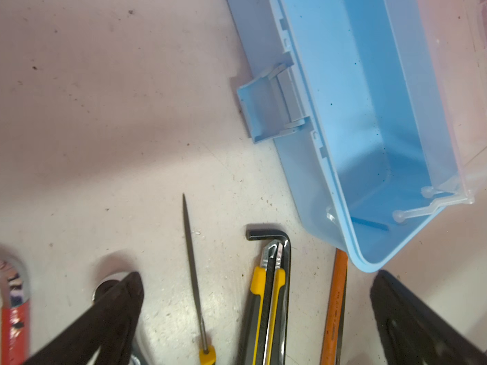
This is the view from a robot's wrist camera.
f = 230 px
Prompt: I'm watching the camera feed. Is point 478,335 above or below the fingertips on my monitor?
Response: below

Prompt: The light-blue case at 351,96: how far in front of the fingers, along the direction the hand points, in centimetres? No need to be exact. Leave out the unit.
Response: 20

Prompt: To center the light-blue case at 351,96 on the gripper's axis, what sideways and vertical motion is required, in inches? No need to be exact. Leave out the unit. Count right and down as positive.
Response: (4, -1)

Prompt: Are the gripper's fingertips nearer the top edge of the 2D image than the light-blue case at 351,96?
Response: no

